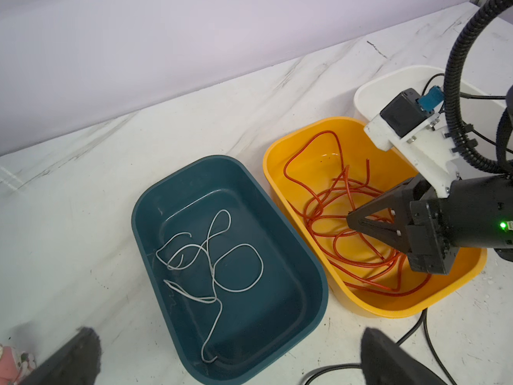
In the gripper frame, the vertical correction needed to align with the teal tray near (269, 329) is 18cm down.
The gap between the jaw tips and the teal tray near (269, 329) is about 23cm.
